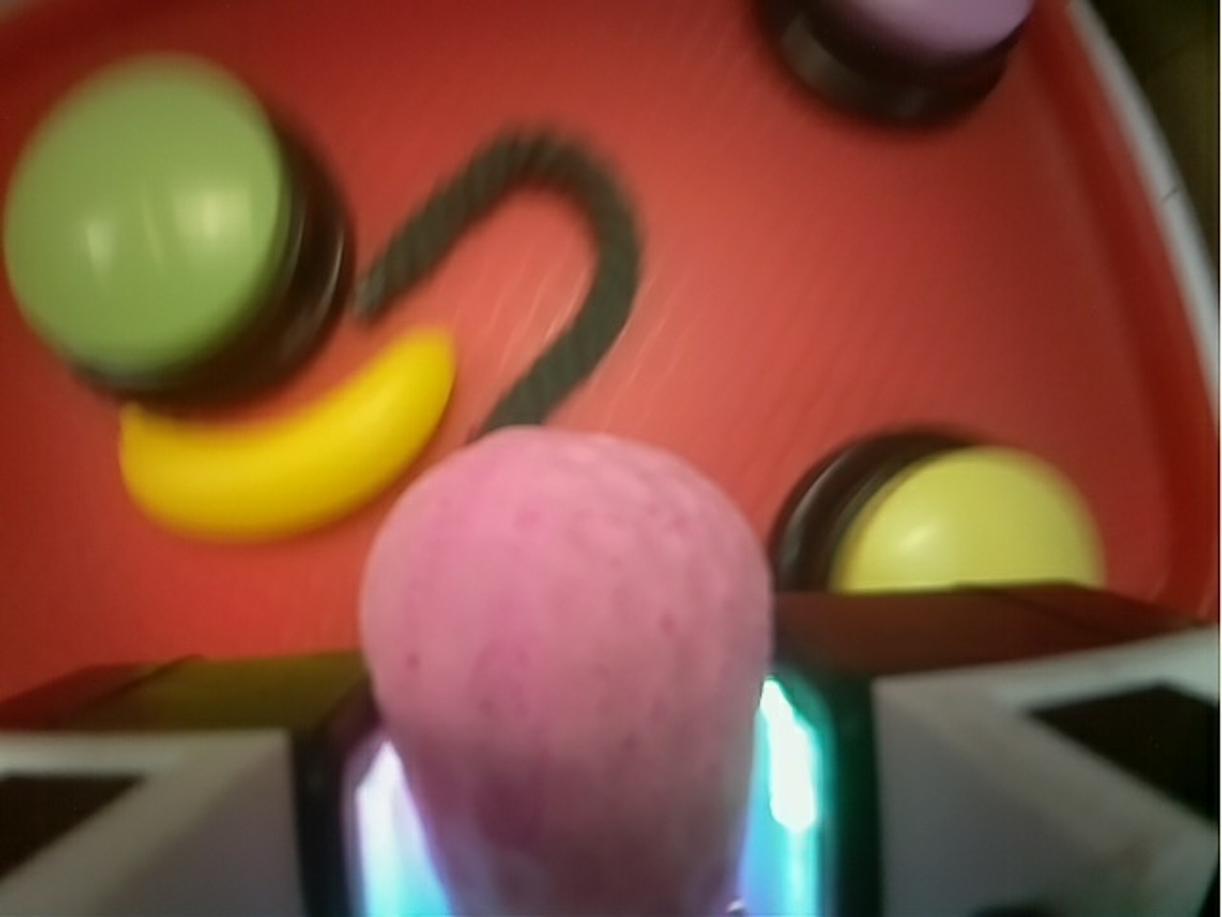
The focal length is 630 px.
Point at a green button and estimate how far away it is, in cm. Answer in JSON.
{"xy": [151, 209], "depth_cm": 14.7}
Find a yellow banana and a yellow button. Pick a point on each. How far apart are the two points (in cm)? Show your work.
Yellow banana: at (287, 447), depth ~ 16.6 cm
Yellow button: at (967, 520), depth ~ 15.3 cm
Offset in the image plane ~ 17.6 cm
Depth offset = 16.6 - 15.3 = 1.3 cm
Total distance = sqrt(offset in the image plane**2 + depth offset**2) = sqrt(17.6**2 + 1.3**2) = 17.6 cm
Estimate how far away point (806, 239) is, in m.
0.195
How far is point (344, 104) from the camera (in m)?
0.188
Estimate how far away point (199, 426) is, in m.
0.177
